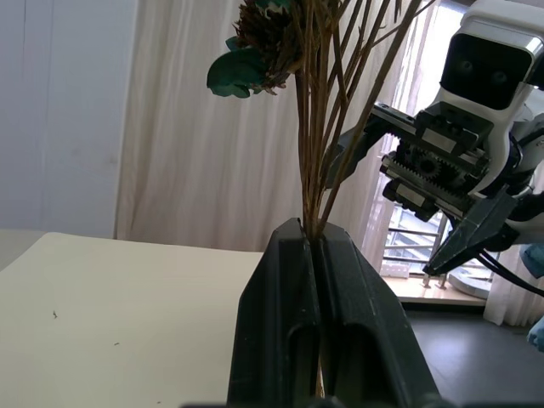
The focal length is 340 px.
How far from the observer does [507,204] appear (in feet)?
0.540

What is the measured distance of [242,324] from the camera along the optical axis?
6.6 centimetres

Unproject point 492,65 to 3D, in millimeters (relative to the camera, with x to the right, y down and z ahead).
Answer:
(110, -71, 166)

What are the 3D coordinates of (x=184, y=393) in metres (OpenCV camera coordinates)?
(-0.081, 0.171, 0.303)

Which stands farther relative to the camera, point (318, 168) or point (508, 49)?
point (508, 49)

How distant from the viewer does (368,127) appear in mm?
198

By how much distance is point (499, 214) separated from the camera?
0.521 feet

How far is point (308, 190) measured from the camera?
3.38 inches

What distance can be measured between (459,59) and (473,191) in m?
0.072

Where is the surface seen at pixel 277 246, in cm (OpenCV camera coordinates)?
(0.1, 1.0, 7.9)

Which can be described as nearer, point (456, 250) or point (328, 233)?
point (328, 233)

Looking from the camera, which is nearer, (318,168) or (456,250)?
(318,168)

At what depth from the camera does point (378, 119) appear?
0.198 metres

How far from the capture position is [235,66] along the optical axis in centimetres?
11.4

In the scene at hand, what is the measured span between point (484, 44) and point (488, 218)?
0.085 metres

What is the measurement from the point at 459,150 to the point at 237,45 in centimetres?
13.6

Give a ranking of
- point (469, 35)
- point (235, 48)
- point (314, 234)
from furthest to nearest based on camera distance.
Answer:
1. point (469, 35)
2. point (235, 48)
3. point (314, 234)

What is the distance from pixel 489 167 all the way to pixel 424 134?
0.127ft

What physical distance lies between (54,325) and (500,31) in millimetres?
460

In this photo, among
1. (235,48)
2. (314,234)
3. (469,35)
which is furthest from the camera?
(469,35)

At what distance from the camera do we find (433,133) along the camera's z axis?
18.6 cm

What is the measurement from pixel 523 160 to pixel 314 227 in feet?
0.839

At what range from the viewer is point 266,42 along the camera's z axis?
0.105 metres
